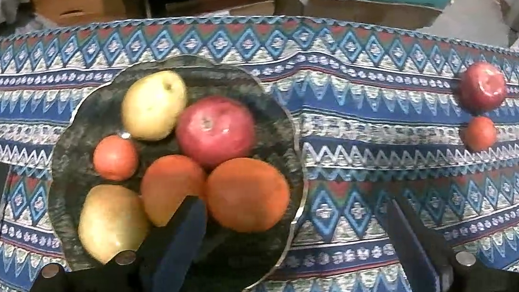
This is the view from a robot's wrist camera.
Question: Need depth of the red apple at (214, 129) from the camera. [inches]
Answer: The distance between the lens and the red apple at (214, 129) is 8.9 inches.

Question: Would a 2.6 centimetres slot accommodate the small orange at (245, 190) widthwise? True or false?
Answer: false

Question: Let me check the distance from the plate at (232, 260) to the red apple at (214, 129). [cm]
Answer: The distance separating the plate at (232, 260) and the red apple at (214, 129) is roughly 11.3 centimetres.

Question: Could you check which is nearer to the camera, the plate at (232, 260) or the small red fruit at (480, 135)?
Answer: Between the plate at (232, 260) and the small red fruit at (480, 135), the lens is nearest to the plate.

